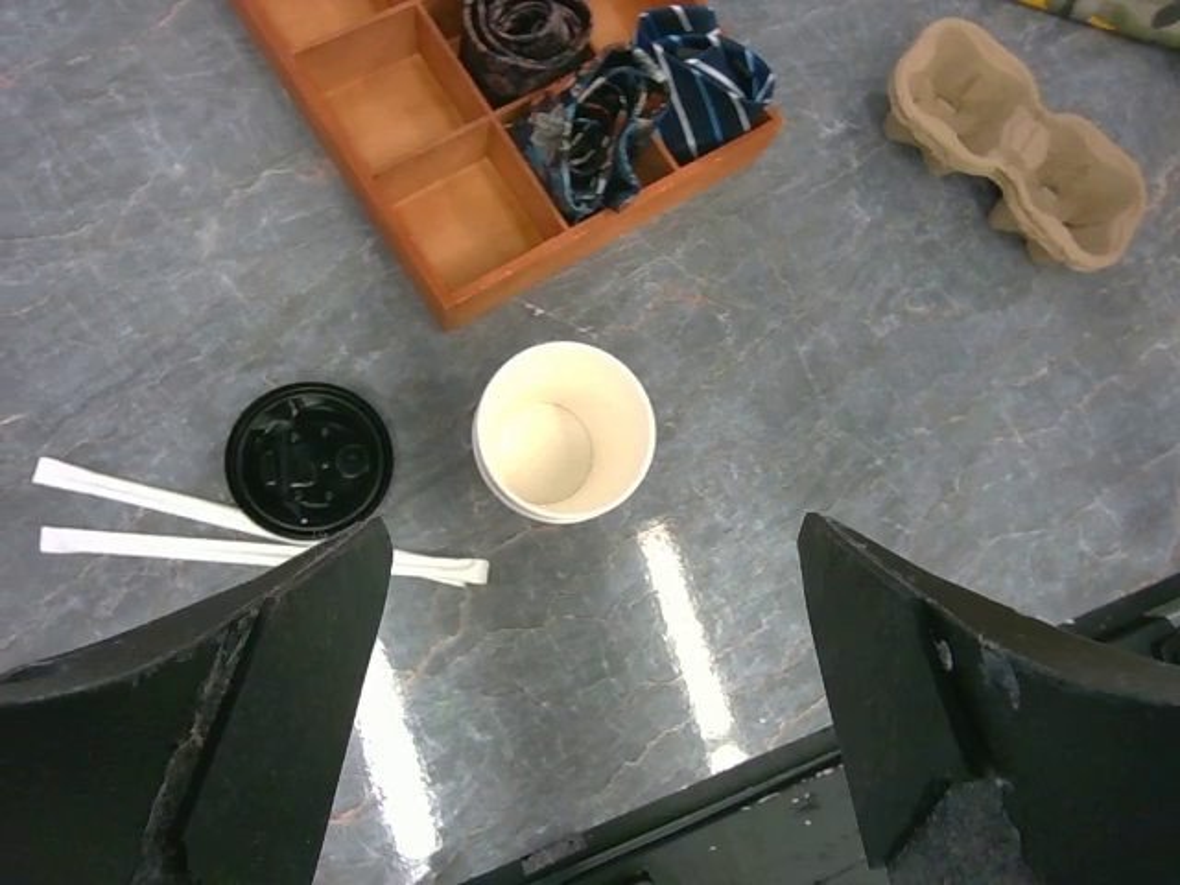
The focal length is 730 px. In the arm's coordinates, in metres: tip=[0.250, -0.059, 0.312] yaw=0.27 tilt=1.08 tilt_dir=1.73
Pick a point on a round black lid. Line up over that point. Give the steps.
Round black lid: at (308, 460)
Going straight down, the gripper lands at: (500, 566)
Gap right in the picture ~ -0.113 m
Gap up in the picture ~ 0.060 m
Picture right, in the arm's axes = (cos(yaw), sin(yaw)) = (cos(0.27), sin(0.27)) = (0.964, 0.267)
Picture up, in the arm's axes = (-sin(yaw), cos(yaw)) = (-0.267, 0.964)
Move = gap right * picture right + gap up * picture up = -0.113 * (0.964, 0.267) + 0.060 * (-0.267, 0.964) = (-0.125, 0.028) m
New position = tip + move = (0.250, -0.059) + (-0.125, 0.028) = (0.125, -0.031) m
Length of the move = sqrt((-0.125)**2 + 0.028**2) = 0.128 m
Already lined up (within 0.02 m)? 0.128 >= 0.02, so no
